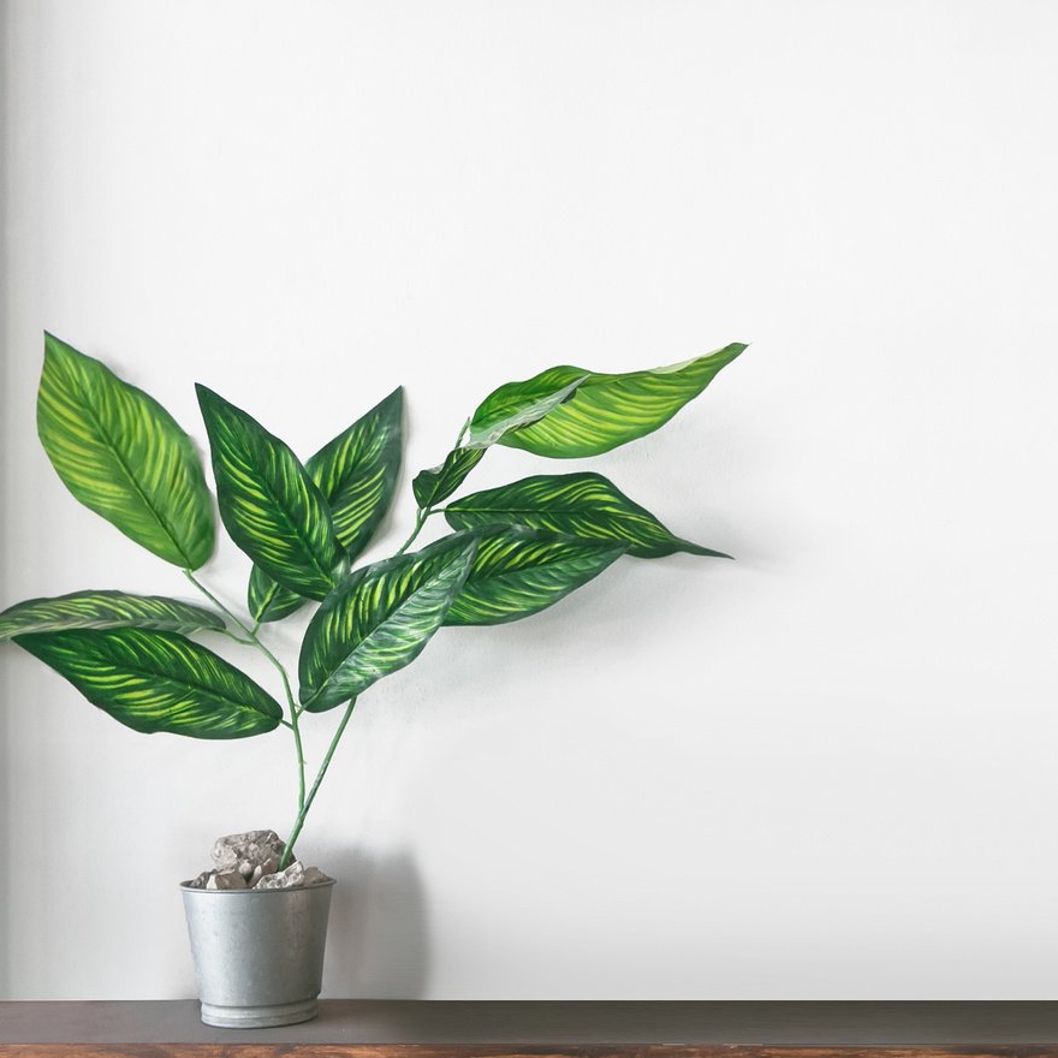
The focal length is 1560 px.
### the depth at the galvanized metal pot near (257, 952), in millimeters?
It's 1131 millimeters away.

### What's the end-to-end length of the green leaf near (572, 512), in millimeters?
Approximately 220 millimeters.

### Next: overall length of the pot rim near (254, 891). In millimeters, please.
Around 114 millimeters long.

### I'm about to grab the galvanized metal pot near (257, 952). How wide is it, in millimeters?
110 millimeters or so.

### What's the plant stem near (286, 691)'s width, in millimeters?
6 millimeters wide.

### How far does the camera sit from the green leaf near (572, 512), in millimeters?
I'd say 1212 millimeters.

